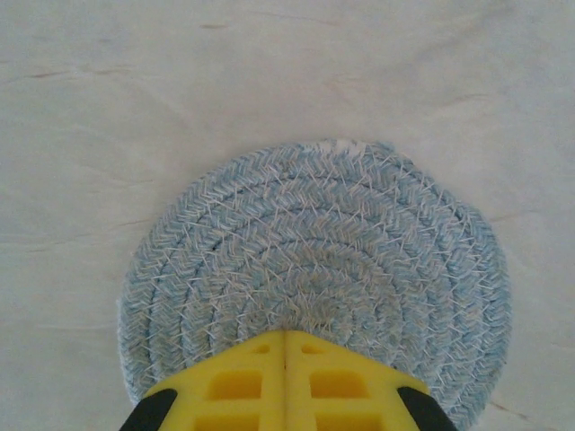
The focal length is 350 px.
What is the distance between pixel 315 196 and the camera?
0.094 metres

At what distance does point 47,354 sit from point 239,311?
0.173ft

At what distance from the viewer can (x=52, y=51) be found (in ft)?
0.286

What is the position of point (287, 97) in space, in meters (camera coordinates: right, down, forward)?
(0.001, -0.032, 0.094)

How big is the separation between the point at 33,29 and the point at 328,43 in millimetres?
74

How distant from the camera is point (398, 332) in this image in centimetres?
10.0

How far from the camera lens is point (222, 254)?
9.4 centimetres

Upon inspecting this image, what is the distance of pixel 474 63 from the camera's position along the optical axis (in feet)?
0.322

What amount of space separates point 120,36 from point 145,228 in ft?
0.162

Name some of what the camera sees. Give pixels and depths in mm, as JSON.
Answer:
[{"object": "blue-grey woven coaster", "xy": [314, 260], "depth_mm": 96}]

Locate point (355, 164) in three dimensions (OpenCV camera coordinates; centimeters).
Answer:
(2.0, -1.4, 9.5)

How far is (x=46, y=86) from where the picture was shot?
3.46 inches

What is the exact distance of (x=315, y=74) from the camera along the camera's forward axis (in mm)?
94

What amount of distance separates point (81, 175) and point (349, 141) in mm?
71

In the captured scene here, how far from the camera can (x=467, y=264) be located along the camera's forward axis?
0.100 metres
